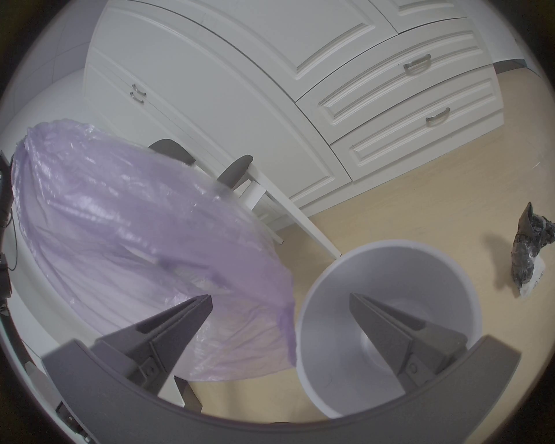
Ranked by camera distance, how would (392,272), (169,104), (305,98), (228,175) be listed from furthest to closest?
(169,104), (305,98), (228,175), (392,272)

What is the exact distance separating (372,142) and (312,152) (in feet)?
0.703

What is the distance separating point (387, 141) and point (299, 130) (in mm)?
308

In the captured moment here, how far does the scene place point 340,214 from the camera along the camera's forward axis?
0.622 m

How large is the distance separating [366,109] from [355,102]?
1.65 inches

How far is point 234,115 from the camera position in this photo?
45.7 cm

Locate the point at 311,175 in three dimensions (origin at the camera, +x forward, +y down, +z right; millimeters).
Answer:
(584, -191, 137)

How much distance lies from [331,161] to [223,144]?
0.438m

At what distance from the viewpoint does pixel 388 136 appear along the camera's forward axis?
15.28 inches

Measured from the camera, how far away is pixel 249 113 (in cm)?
44.5

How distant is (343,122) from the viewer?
1.315 ft

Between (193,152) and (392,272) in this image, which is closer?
(392,272)

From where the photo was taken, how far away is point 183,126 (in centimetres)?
51.0

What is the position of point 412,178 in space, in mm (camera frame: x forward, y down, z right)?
(428, -165, 506)

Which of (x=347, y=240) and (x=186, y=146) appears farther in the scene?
(x=186, y=146)

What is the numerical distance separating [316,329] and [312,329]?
0.010m

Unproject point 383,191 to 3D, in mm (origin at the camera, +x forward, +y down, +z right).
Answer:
(511, -124, 421)

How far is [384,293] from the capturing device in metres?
0.255

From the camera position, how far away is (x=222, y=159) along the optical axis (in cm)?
61.2

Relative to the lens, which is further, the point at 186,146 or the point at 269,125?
the point at 186,146

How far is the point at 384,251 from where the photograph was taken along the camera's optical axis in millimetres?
183

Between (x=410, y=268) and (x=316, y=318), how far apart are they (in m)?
0.163

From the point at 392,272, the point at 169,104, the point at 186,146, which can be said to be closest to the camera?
the point at 392,272
